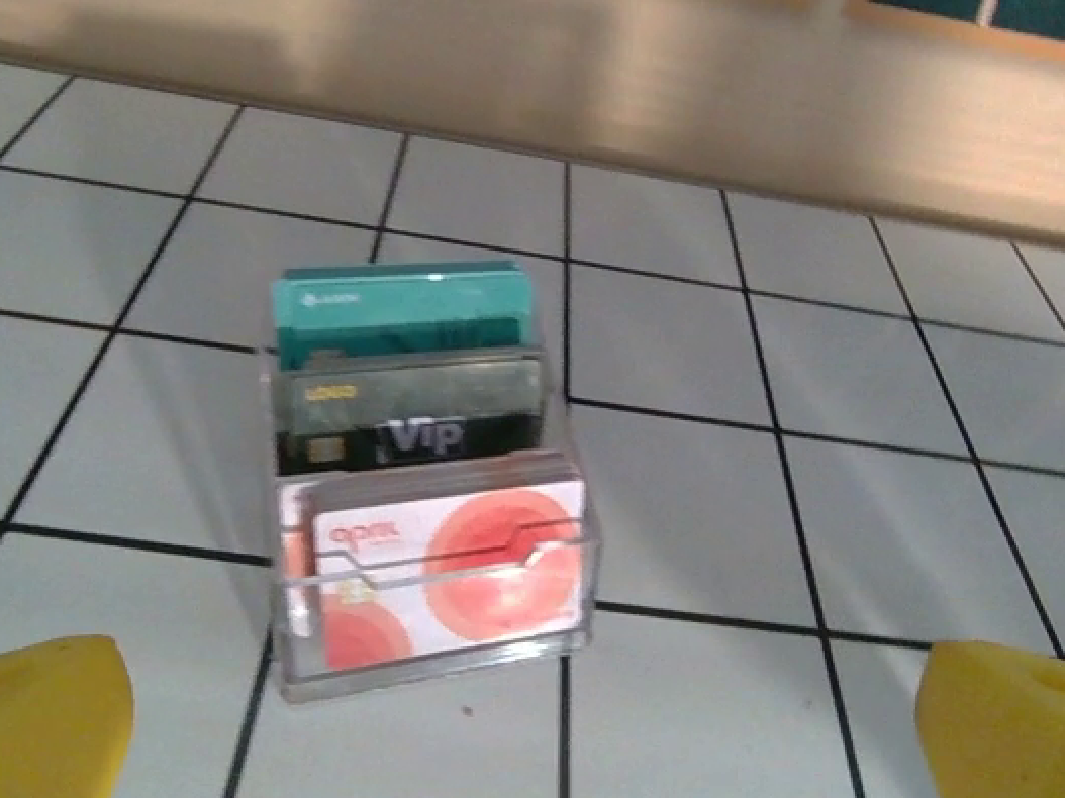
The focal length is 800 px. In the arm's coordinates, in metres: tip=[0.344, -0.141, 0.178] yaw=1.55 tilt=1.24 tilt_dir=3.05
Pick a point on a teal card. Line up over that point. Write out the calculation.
Teal card: pixel (399, 314)
Where the gripper would land: below the image
Offset right in the image ≈ -0.024 m
Offset up in the image ≈ 0.175 m
Image right, in the arm's axes = (cos(yaw), sin(yaw)) = (cos(1.55), sin(1.55)) = (0.021, 1.000)
Image up, in the arm's axes = (-sin(yaw), cos(yaw)) = (-1.000, 0.021)
Move = offset right × image right + offset up × image up = -0.024 × (0.021, 1.000) + 0.175 × (-1.000, 0.021) = (-0.176, -0.020) m
New position = tip + move = (0.344, -0.141) + (-0.176, -0.020) = (0.168, -0.161) m
Length of the move = √((-0.176)² + (-0.020)²) = 0.177 m
Lined up already (within 0.02 m)? 0.177 ≥ 0.02, so no
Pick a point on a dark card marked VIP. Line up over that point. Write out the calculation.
Dark card marked VIP: pixel (415, 429)
Where the gripper would land: below the image
Offset right in the image ≈ -0.013 m
Offset up in the image ≈ 0.140 m
Image right, in the arm's axes = (cos(yaw), sin(yaw)) = (cos(1.55), sin(1.55)) = (0.021, 1.000)
Image up, in the arm's axes = (-sin(yaw), cos(yaw)) = (-1.000, 0.021)
Move = offset right × image right + offset up × image up = -0.013 × (0.021, 1.000) + 0.140 × (-1.000, 0.021) = (-0.140, -0.010) m
New position = tip + move = (0.344, -0.141) + (-0.140, -0.010) = (0.204, -0.151) m
Length of the move = √((-0.140)² + (-0.010)²) = 0.140 m
Lined up already (within 0.02 m)? 0.140 ≥ 0.02, so no
